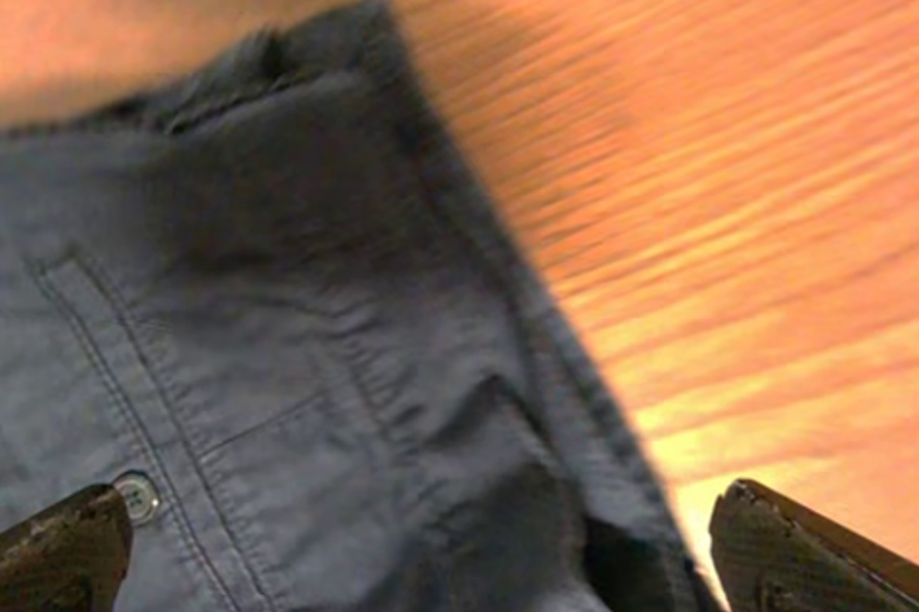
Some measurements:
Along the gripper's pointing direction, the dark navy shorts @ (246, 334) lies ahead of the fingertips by one hundred fifteen millimetres.
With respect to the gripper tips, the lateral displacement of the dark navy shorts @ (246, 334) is sixty millimetres to the left.
